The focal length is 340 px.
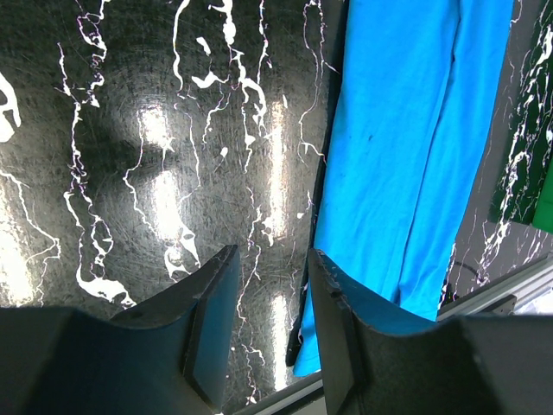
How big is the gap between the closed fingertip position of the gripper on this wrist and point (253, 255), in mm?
131

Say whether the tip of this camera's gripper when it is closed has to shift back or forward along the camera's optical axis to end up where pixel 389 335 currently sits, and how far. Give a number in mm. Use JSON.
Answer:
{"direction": "back", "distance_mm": 106}

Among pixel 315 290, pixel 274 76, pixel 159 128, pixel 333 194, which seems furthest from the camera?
pixel 333 194

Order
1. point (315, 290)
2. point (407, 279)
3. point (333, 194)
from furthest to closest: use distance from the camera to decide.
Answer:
point (407, 279) > point (333, 194) > point (315, 290)

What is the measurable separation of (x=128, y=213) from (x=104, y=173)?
2.9cm

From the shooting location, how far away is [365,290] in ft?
0.31

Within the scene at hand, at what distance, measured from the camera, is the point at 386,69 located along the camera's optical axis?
0.28 meters

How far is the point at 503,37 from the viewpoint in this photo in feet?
1.13

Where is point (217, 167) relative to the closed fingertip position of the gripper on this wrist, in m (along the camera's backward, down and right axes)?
(-0.088, -0.050, -0.041)

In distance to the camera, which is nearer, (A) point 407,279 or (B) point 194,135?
(B) point 194,135

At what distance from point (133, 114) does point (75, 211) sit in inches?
2.64

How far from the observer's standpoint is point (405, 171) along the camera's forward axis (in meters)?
0.34

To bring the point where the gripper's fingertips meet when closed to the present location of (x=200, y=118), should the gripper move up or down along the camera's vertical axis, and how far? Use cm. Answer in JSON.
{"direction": "up", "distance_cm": 8.0}

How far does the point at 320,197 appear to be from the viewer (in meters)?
0.30

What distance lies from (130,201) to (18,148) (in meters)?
0.06

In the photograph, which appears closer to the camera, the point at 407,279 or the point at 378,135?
the point at 378,135

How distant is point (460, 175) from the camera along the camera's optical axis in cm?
39.3

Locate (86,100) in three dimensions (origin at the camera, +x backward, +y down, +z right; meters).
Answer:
(-0.185, -0.061, -0.106)

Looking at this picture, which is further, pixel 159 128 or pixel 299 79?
pixel 299 79

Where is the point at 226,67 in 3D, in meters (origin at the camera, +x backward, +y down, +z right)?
(-0.219, -0.093, -0.033)

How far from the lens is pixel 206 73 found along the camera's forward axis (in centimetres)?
21.3

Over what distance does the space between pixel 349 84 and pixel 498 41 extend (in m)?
0.20

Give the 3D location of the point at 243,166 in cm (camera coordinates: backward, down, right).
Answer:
(-24.8, -3.2, -2.5)

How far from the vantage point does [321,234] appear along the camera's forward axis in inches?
12.01

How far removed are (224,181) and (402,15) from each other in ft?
0.65

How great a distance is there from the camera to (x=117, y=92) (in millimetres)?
191

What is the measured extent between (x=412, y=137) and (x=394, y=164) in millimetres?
33
